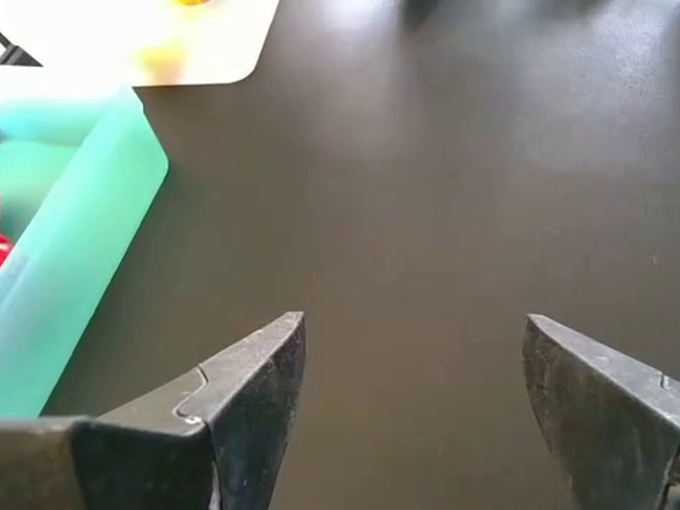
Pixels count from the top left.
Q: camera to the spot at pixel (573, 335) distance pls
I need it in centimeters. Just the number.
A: 8.9
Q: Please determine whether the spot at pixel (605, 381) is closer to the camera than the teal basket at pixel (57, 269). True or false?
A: True
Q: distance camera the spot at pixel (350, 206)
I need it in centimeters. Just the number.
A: 27.4
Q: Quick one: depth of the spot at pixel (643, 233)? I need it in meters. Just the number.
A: 0.226
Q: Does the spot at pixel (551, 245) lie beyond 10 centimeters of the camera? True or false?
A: True
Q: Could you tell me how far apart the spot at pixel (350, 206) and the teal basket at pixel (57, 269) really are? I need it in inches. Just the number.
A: 6.3
